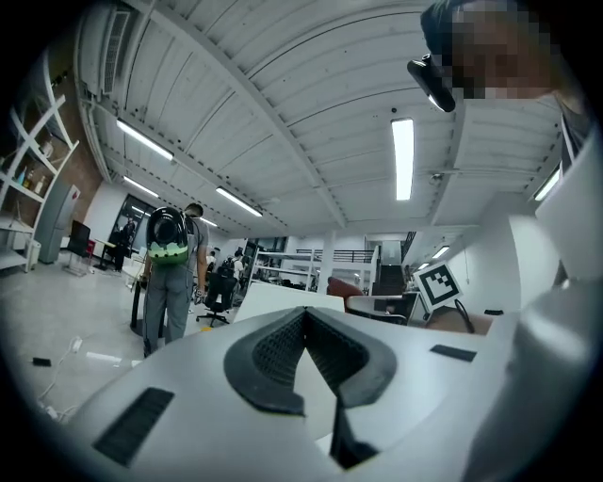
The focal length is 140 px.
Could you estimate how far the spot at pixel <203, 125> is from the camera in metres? 1.55 meters
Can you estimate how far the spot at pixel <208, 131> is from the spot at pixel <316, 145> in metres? 1.70 meters
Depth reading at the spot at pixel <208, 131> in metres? 1.66 meters
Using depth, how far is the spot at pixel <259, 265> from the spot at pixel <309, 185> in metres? 2.69 meters
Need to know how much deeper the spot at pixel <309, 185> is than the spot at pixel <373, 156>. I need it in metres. 0.93 meters
